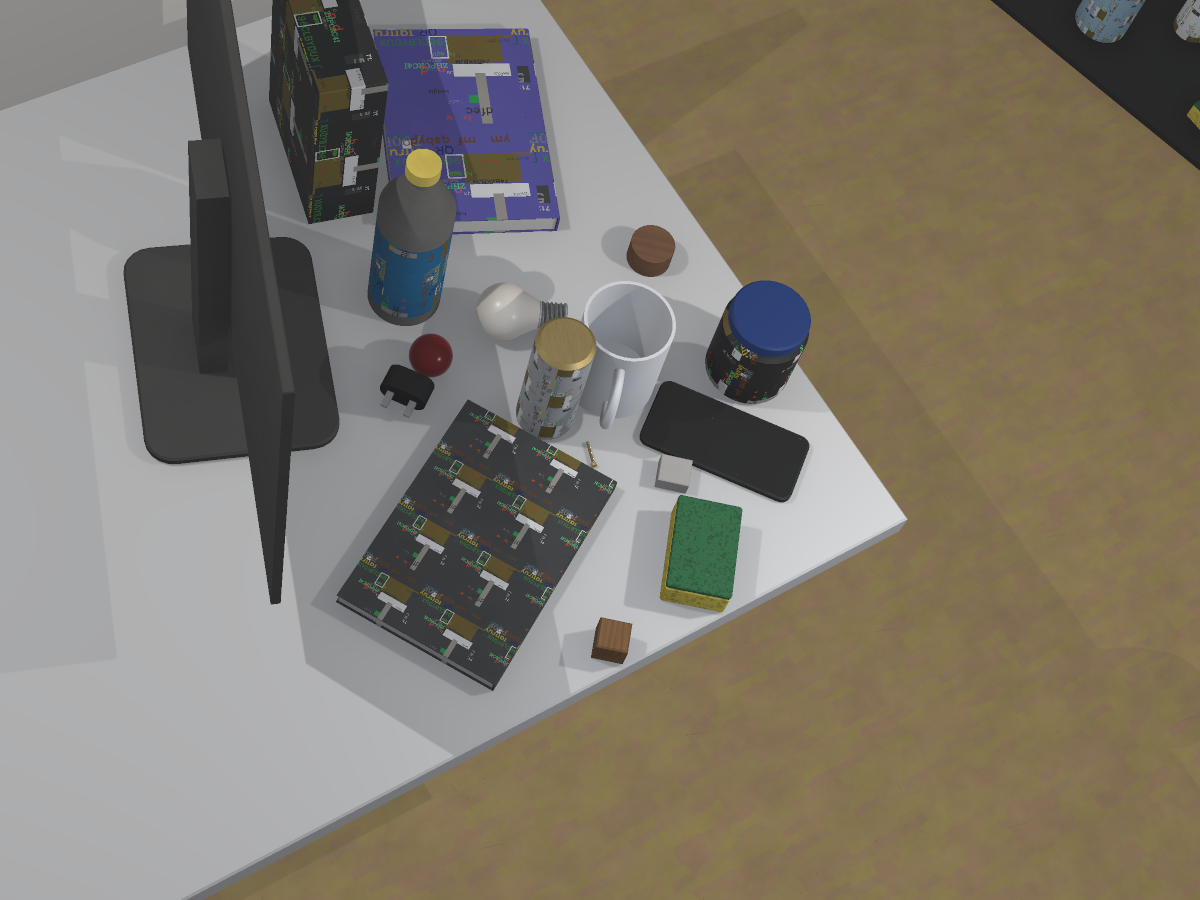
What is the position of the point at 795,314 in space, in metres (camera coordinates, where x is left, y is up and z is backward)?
(-0.176, 0.122, -1.761)

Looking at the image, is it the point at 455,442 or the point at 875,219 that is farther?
the point at 875,219

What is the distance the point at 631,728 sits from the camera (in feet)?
8.473

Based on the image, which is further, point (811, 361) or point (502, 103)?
point (811, 361)

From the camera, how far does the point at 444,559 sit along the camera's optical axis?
1.685 metres

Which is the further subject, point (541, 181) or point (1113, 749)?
point (1113, 749)

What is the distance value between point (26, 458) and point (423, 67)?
1.806 feet

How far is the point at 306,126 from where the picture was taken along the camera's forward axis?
1.742 meters

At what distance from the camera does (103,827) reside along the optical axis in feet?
5.069

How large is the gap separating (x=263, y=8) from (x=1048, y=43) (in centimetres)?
166.5

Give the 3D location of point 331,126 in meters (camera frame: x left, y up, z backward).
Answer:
(0.234, 0.282, -1.711)

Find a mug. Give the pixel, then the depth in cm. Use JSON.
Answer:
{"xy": [628, 334], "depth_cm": 181.2}

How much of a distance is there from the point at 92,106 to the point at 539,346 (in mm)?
528

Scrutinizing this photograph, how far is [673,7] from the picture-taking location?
3.169 meters

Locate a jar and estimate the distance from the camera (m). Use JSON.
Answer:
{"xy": [758, 342], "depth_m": 1.740}

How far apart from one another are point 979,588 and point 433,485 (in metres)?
1.265

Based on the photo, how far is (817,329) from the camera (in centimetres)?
292.6

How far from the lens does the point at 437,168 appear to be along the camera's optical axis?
64.46 inches

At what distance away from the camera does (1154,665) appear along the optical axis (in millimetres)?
2759
